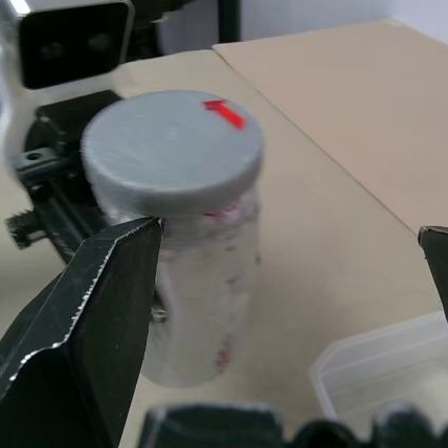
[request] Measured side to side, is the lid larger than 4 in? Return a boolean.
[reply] false
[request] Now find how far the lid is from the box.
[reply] 8.8 in
